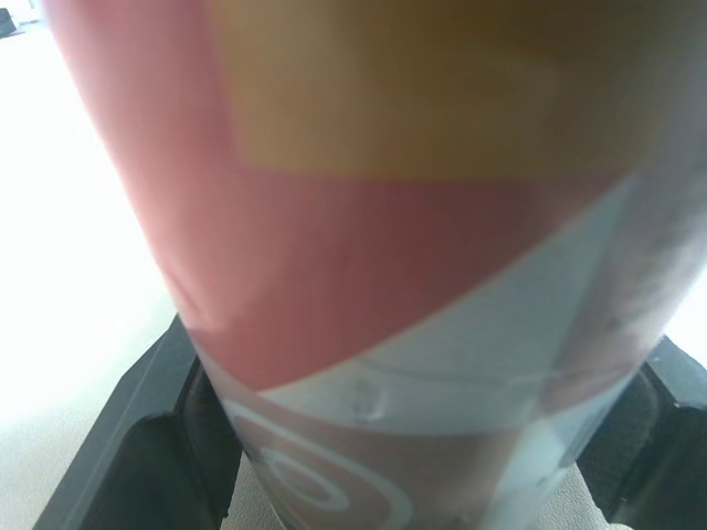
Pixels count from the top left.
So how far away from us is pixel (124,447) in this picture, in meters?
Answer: 0.056 m, roughly.
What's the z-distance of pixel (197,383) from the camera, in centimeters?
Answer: Its depth is about 6.3 cm.
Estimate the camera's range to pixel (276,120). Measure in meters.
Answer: It's about 0.039 m away.
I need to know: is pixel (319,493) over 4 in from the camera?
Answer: nope
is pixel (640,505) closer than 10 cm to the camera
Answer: yep
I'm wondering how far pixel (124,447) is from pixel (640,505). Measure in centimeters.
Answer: Roughly 7.2 cm in a straight line.
